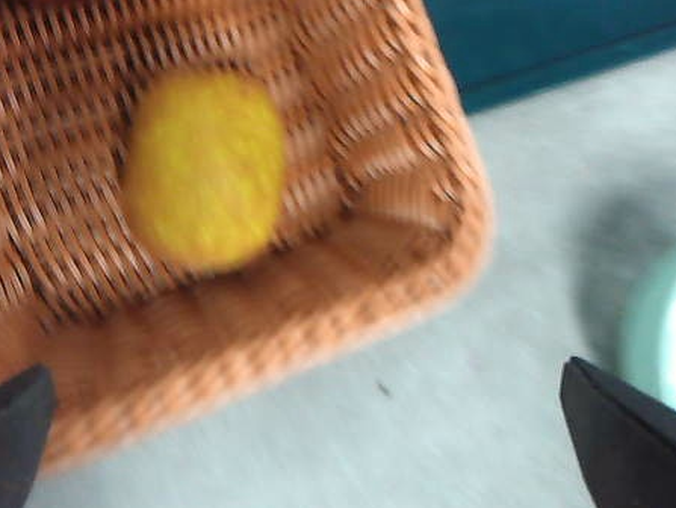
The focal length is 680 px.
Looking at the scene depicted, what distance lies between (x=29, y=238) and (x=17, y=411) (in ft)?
0.54

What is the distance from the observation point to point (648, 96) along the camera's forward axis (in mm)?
340

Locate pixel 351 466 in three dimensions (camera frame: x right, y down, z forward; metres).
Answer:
(0.006, 0.090, 0.297)

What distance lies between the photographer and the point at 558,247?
0.33 metres

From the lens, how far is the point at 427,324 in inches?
12.10

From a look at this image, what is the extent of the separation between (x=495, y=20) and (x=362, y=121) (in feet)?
0.33

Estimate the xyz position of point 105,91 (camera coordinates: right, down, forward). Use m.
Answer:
(-0.092, -0.064, 0.265)

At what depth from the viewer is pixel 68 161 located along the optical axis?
0.26 m

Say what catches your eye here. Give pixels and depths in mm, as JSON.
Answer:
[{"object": "small oval golden-brown kiwifruit", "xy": [206, 170], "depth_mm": 228}]

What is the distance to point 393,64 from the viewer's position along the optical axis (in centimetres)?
24.4

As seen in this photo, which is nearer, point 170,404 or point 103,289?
point 170,404

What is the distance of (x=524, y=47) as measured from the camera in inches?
12.64

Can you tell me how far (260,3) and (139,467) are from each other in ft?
0.64

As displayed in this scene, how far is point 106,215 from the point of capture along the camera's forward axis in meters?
0.26

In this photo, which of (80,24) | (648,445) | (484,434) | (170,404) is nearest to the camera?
(648,445)

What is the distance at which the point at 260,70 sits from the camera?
280 millimetres

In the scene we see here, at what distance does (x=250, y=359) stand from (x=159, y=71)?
12.6cm
